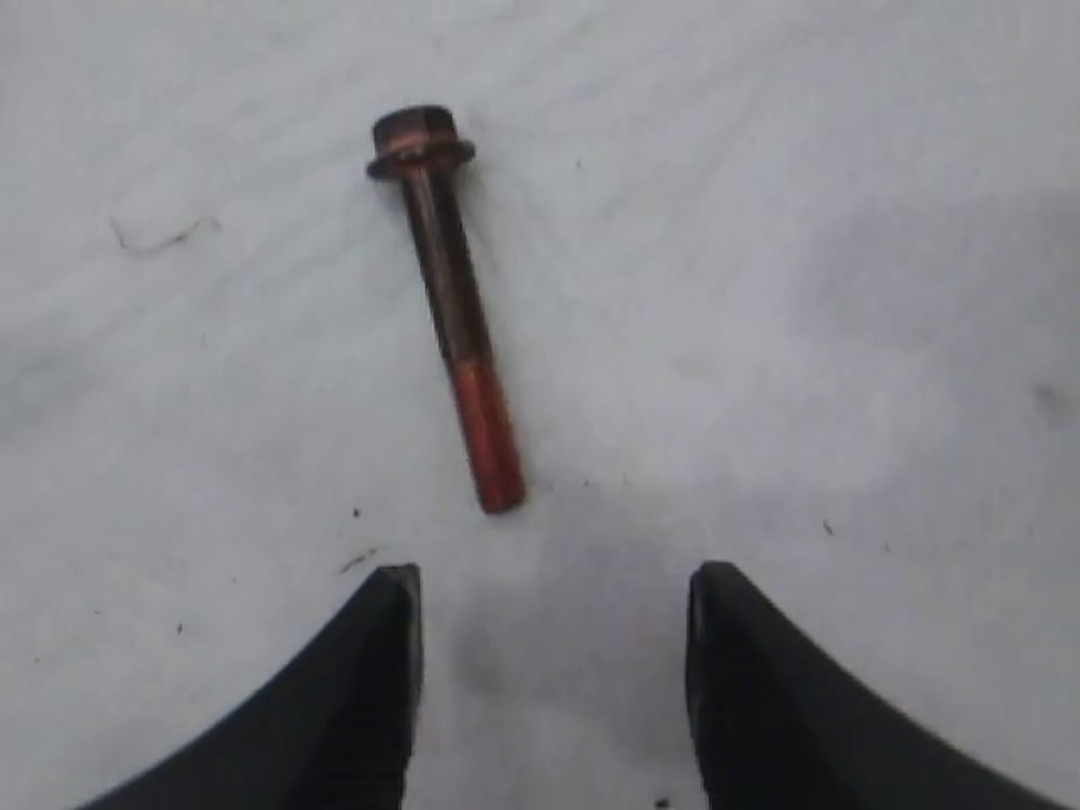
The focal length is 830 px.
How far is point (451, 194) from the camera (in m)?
0.151
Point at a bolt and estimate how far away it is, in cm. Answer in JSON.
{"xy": [449, 306], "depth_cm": 15.0}
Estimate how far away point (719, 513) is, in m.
0.167
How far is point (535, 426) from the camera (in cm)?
16.8
